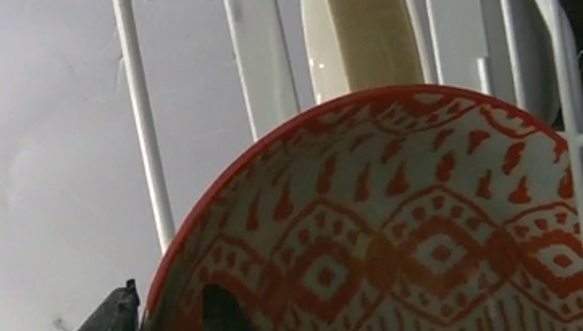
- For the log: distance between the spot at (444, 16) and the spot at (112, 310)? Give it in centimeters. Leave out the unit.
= 12
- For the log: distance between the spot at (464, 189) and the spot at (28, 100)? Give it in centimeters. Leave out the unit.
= 40
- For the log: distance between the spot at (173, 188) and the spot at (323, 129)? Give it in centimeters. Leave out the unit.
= 40
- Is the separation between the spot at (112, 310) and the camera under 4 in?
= nope
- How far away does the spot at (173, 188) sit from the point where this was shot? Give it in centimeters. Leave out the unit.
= 54
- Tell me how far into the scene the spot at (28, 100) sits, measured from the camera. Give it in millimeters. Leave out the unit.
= 494
